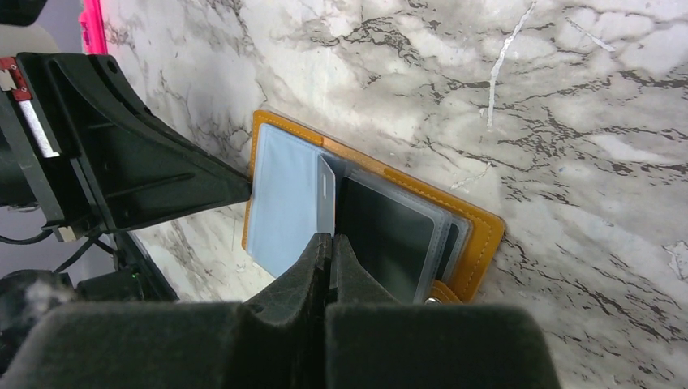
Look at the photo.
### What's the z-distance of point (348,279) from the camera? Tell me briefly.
Around 93 millimetres.

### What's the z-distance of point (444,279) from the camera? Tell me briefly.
Around 152 millimetres.

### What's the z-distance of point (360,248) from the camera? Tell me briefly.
Around 172 millimetres.

